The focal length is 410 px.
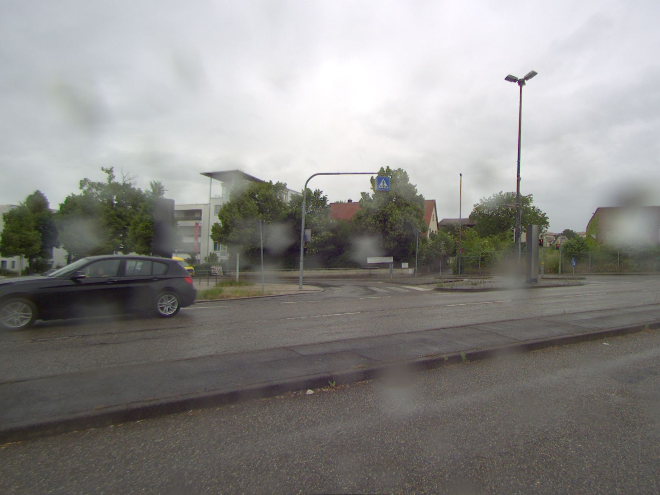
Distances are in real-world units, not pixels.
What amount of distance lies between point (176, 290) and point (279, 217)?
3947 centimetres

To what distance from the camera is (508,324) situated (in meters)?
7.27

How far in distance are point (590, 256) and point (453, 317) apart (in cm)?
3647

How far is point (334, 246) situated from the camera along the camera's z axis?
48180 millimetres

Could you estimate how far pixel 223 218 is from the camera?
89.3 feet

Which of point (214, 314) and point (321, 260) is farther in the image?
point (321, 260)

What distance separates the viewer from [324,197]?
230ft

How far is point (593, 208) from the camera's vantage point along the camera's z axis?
70.8 meters

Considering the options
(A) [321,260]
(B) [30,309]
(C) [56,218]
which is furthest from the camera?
(C) [56,218]

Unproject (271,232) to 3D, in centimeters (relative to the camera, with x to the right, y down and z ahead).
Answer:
(-698, -171, 4914)

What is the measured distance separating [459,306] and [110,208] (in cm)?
5649

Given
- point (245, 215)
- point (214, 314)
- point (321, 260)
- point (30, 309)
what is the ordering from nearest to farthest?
point (30, 309) → point (214, 314) → point (245, 215) → point (321, 260)

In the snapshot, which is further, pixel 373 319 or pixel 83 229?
pixel 83 229

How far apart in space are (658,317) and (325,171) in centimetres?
1771

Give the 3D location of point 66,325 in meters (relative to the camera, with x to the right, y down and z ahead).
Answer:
(-5.15, 1.47, 8.27)

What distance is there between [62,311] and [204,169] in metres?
64.9

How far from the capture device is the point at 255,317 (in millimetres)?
9315

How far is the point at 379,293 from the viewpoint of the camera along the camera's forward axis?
14983 millimetres

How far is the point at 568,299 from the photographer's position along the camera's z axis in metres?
12.5

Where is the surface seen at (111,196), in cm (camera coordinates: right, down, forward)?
(-3131, -696, 6028)

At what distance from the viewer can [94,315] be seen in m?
9.49

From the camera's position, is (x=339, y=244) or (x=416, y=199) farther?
(x=339, y=244)

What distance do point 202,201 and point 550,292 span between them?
72.1m
